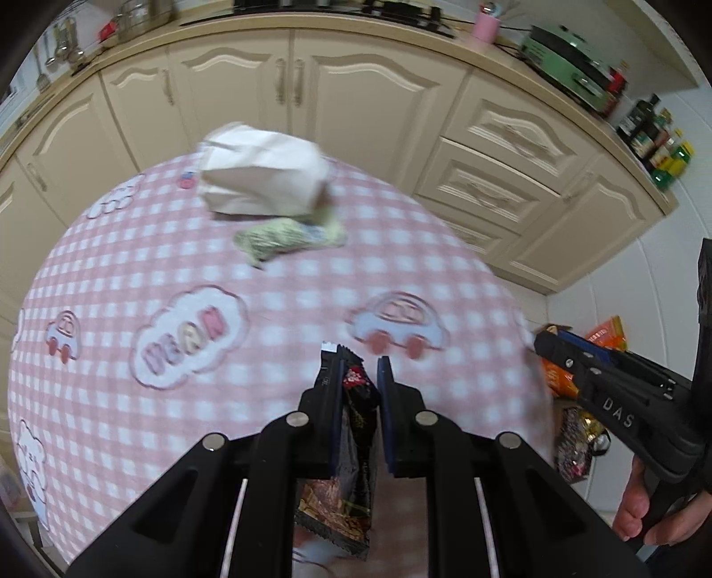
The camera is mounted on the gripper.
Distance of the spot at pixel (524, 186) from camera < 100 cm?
Yes
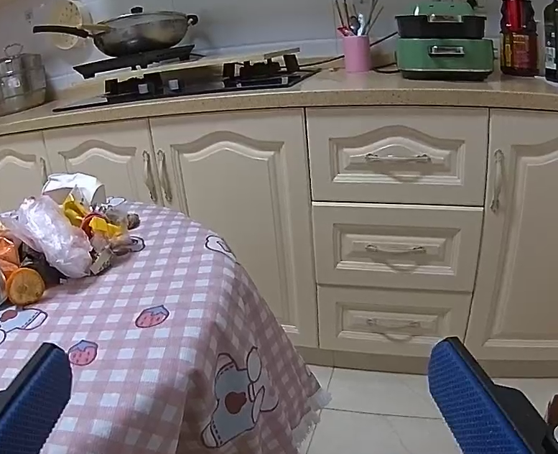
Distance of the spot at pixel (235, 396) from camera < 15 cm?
No
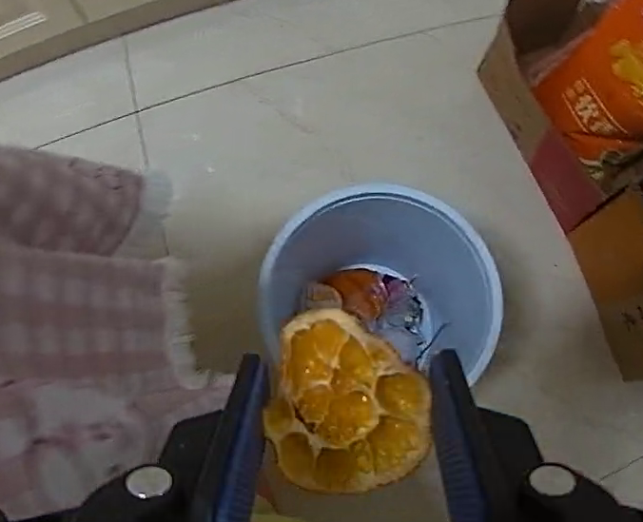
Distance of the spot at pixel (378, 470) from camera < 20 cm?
Yes
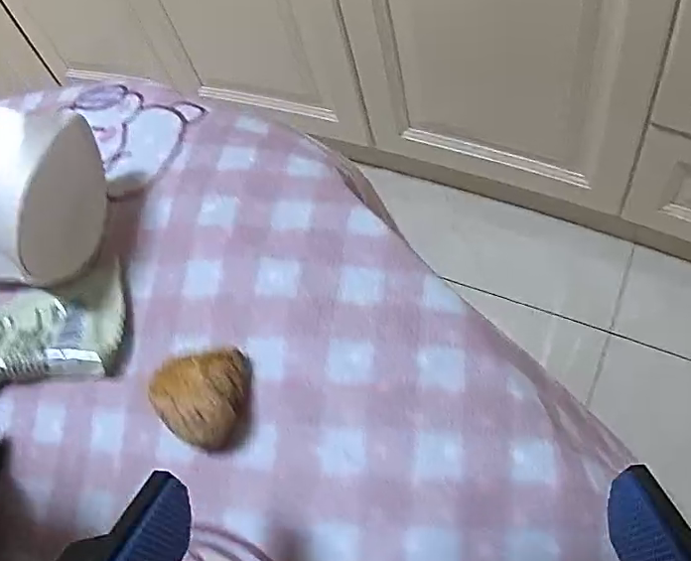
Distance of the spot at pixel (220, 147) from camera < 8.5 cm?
No
